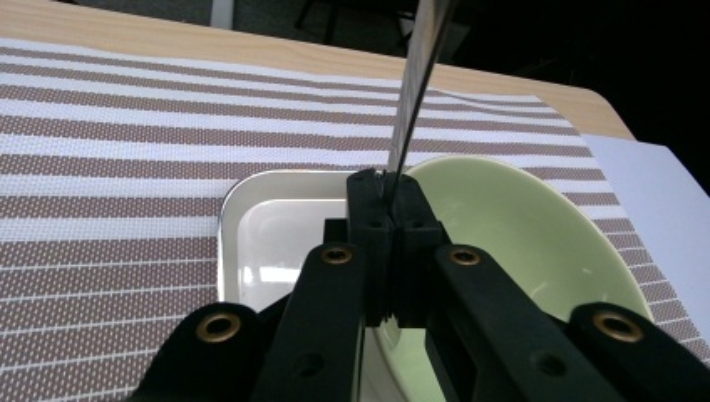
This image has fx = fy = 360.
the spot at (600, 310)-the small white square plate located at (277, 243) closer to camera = the spot at (600, 310)
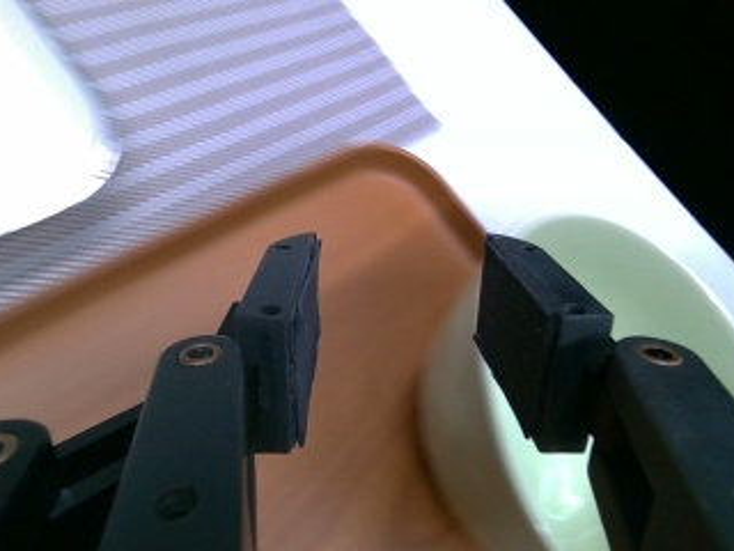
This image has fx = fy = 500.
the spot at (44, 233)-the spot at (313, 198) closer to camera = the spot at (44, 233)
